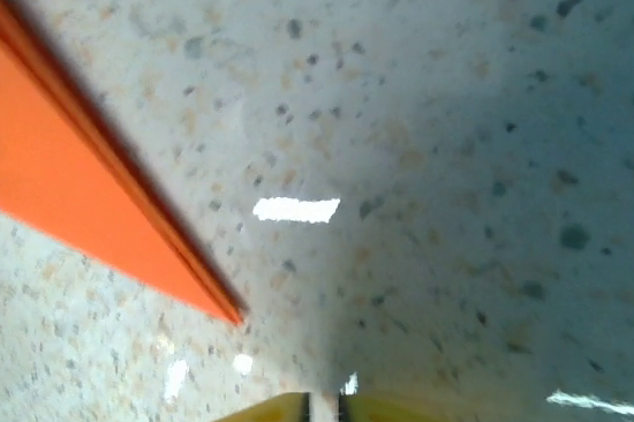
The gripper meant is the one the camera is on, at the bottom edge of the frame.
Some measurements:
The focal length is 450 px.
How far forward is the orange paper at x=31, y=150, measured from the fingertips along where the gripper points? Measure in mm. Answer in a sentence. Depth-wise, along the approach, the orange paper at x=31, y=150 lies in front of the fingers by 29 mm.
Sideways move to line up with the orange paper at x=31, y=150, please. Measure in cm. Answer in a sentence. Measured left/right from the fingertips, the orange paper at x=31, y=150 sits 6.5 cm left.
